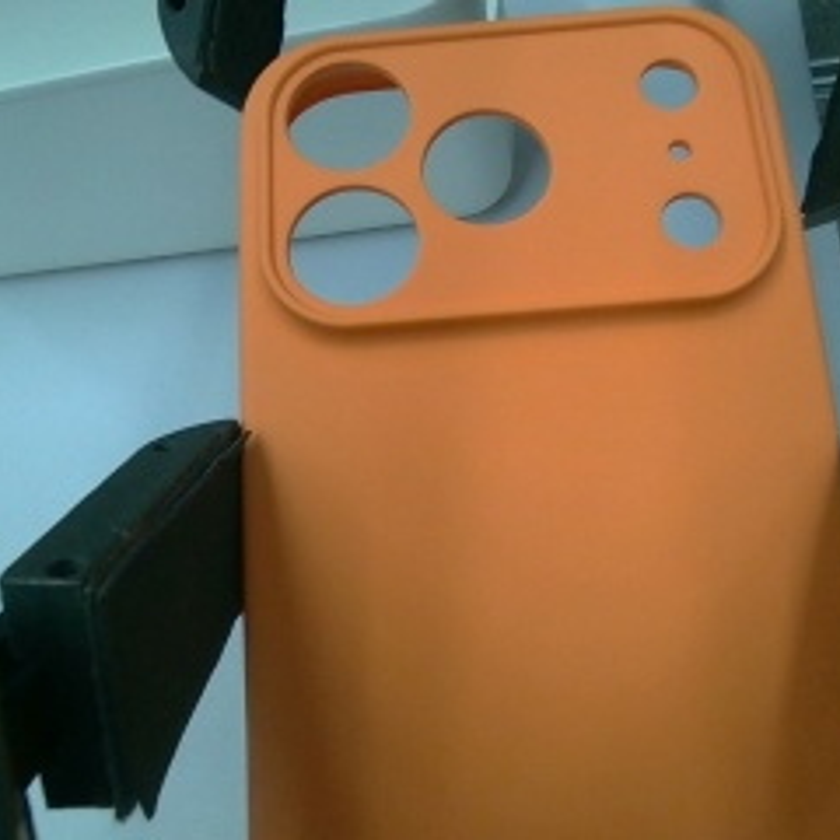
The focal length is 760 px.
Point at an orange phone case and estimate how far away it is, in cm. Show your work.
Pixel: (565, 652)
Endpoints: (252, 437), (833, 423)
Apparent span = sqrt((833 - 252)**2 + (437 - 423)**2) = 581 px
True span ~ 6.6 cm
Distance = focal length * true span / apparent span = 760 * 6.6 / 581 = 8.6 cm
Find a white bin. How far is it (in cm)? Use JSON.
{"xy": [54, 159], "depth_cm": 27.3}
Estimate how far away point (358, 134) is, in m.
0.252
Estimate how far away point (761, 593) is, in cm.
8.2
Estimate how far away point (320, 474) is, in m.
0.086
